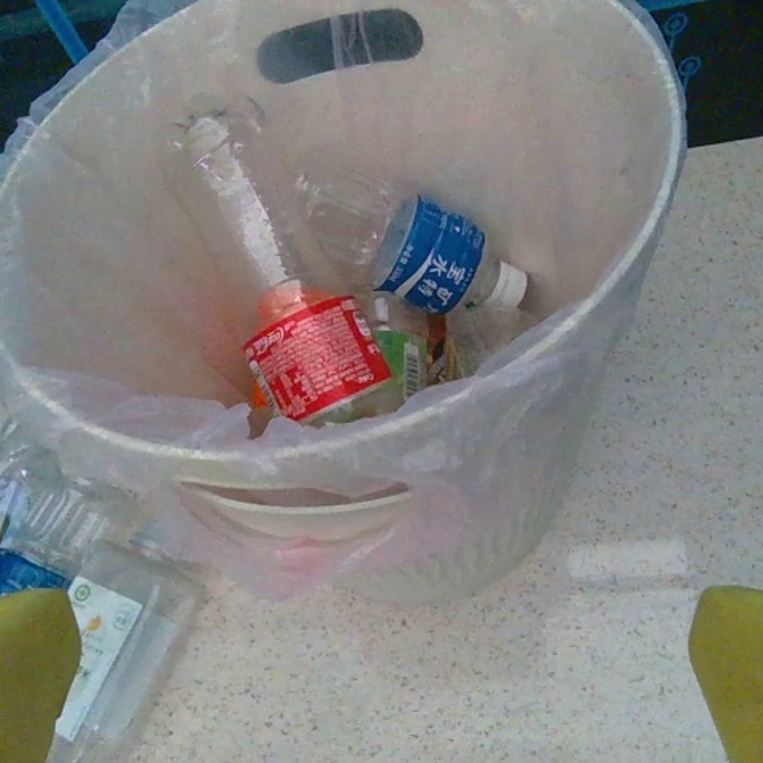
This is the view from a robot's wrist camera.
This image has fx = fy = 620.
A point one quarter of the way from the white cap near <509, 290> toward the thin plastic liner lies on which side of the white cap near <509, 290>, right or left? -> left
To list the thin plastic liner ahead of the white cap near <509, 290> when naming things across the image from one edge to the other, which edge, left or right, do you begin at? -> left
